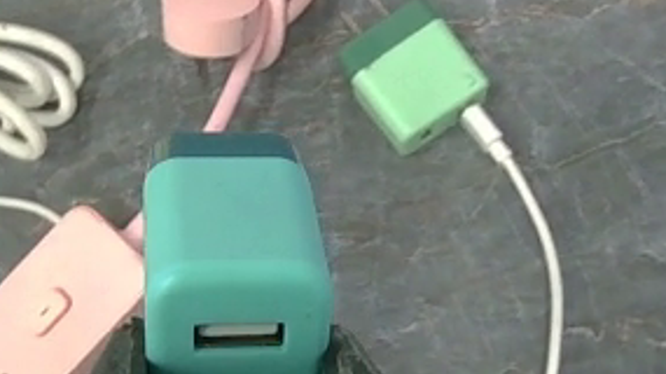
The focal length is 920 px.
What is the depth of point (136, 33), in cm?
39.1
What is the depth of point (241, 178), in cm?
14.0
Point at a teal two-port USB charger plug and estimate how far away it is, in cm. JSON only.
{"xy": [232, 316], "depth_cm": 12.5}
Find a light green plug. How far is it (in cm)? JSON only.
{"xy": [417, 80], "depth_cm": 33.8}
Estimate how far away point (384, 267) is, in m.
0.351
